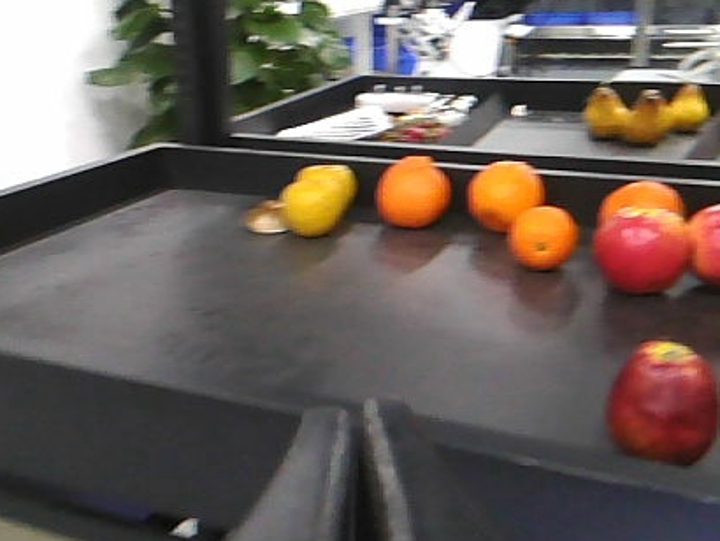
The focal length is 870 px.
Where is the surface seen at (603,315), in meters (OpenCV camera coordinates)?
(0.243, 0.045, 0.873)

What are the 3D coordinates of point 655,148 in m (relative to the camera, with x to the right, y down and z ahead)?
(0.530, -0.219, 1.561)

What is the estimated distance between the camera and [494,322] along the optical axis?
2.835 ft

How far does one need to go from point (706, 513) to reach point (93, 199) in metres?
0.99

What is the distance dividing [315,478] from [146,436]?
0.56 metres

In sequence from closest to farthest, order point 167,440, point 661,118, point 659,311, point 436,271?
point 167,440, point 659,311, point 436,271, point 661,118

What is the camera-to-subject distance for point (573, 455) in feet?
1.67

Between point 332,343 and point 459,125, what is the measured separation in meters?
0.86

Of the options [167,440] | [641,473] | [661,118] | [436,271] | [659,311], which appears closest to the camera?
[641,473]

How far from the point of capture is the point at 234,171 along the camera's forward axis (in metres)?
1.35

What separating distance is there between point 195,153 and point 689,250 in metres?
0.77

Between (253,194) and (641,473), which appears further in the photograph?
(253,194)

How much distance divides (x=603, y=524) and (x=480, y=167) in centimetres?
75.8

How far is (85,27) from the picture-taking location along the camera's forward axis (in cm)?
281.6

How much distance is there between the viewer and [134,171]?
52.54 inches

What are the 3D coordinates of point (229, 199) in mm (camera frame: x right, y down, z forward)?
(-199, -108, 1323)

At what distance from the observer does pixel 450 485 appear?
94 mm

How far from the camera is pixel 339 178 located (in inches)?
47.30

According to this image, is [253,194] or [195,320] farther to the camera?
[253,194]

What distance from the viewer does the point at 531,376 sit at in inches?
29.59

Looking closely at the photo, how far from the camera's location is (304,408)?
567 mm

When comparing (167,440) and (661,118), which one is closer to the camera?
(167,440)

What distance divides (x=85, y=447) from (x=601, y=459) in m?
0.38
